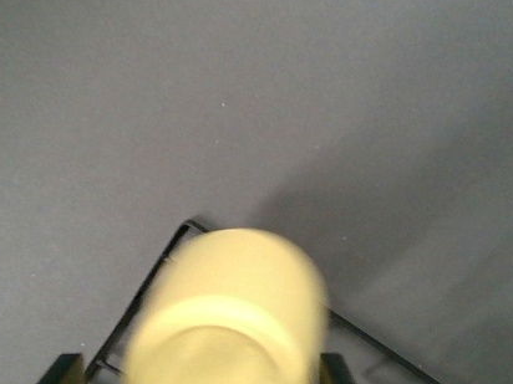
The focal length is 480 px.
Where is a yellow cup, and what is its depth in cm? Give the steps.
Location: (223, 348)
Edges: (133, 329), (316, 375)
Span in the image = √((316 - 133)² + (375 - 329)²) = 189 px
Physical span ≈ 5.8 cm
Depth = focal length · physical span / span in the image = 480 · 5.8 / 189 = 14.7 cm
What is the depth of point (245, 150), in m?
0.29
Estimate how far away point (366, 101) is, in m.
0.28
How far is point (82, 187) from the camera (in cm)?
29.4
